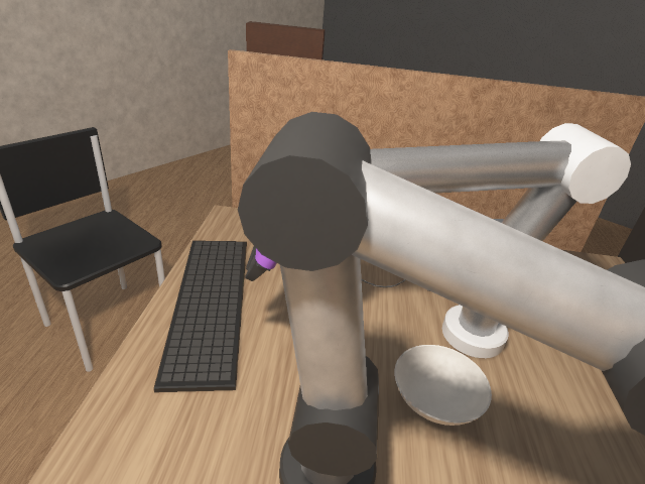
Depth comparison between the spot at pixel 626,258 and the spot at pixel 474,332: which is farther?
the spot at pixel 626,258
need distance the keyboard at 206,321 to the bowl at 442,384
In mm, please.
451 millimetres
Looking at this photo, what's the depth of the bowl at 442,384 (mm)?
776 millimetres
